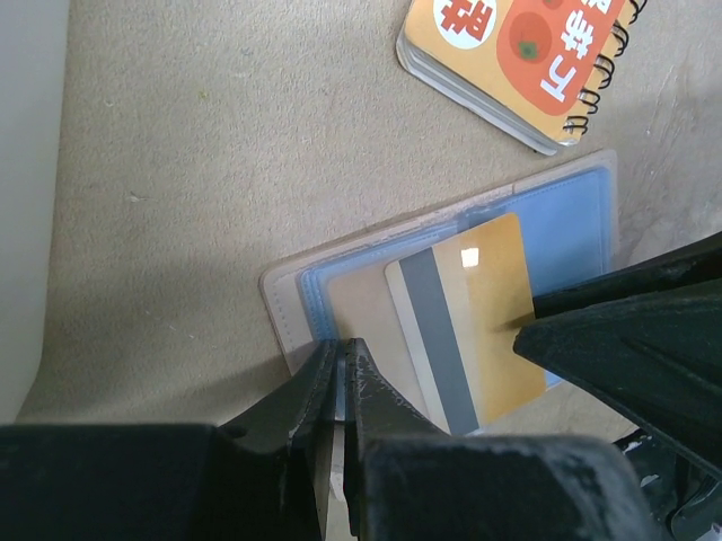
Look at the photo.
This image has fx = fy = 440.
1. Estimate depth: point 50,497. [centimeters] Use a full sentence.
Point 50,497 is at a depth of 3.0 cm.
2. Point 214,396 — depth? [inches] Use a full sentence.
Along the camera's viewing axis, point 214,396 is 5.7 in out.
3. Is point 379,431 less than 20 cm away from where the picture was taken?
yes
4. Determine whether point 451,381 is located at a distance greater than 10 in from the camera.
no
